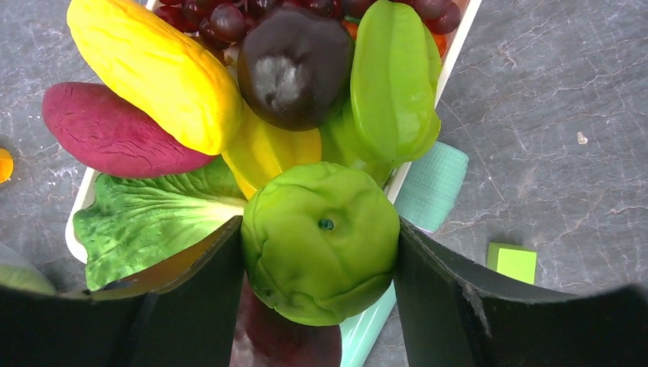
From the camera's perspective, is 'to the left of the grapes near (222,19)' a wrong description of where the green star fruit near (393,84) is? Yes.
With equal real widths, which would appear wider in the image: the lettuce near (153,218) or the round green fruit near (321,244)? The round green fruit.
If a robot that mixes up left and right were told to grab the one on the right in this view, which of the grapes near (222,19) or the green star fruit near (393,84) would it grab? The grapes.
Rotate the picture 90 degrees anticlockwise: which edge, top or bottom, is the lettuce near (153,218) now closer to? Bottom.
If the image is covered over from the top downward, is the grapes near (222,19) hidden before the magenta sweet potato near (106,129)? Yes.
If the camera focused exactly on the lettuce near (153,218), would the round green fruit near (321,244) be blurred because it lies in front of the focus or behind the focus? In front of the focus.
